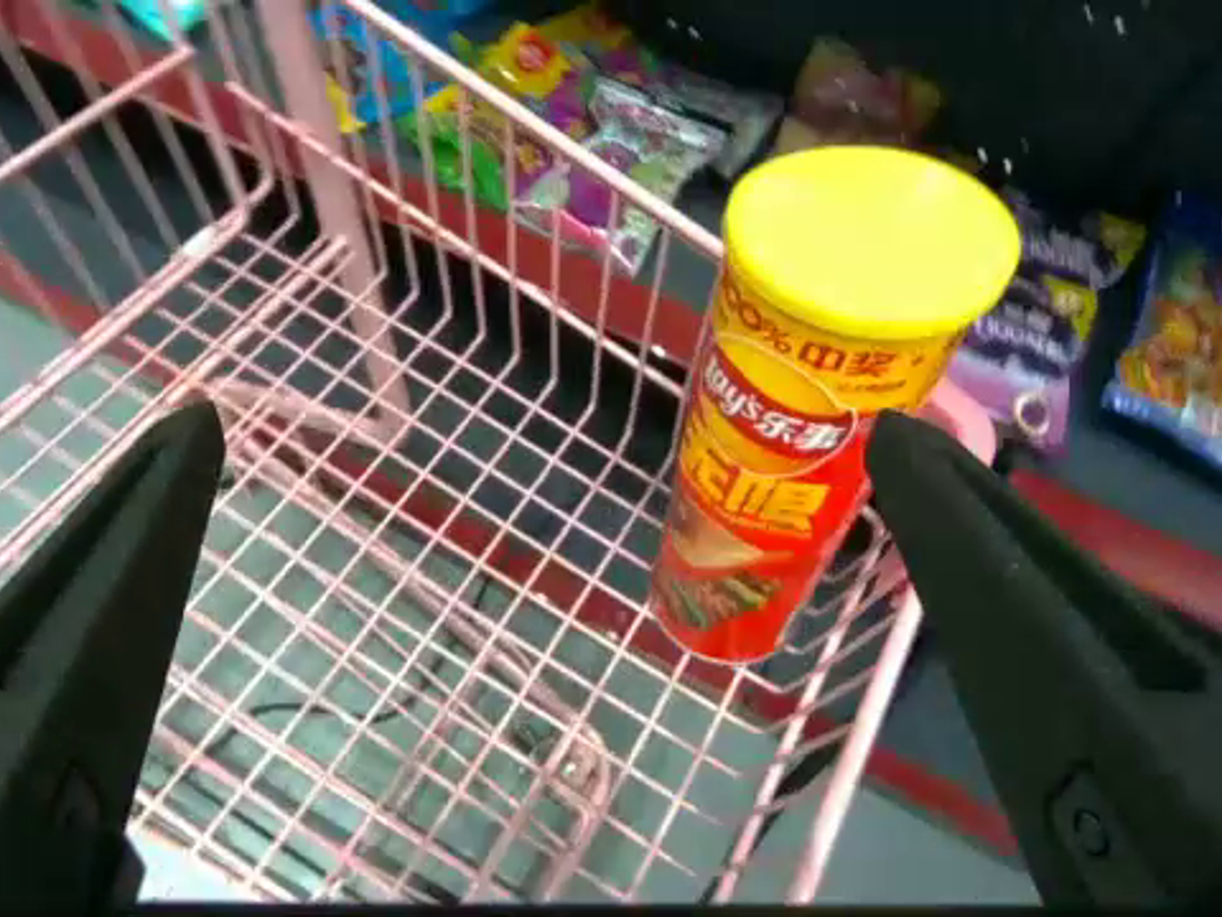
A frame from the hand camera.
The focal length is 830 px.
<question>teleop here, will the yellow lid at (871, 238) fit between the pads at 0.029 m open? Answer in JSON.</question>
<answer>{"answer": false}</answer>
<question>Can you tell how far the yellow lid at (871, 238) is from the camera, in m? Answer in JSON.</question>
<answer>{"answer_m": 0.205}</answer>
